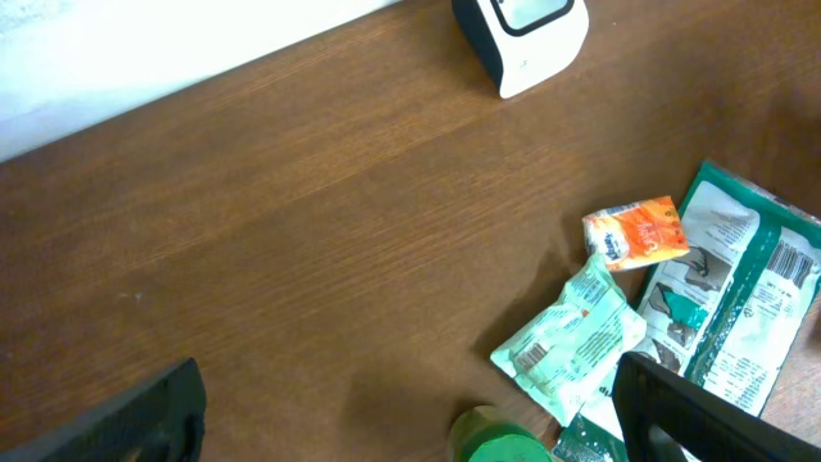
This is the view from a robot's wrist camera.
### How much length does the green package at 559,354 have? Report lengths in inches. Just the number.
4.4

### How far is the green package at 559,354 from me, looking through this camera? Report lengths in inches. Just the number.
13.4

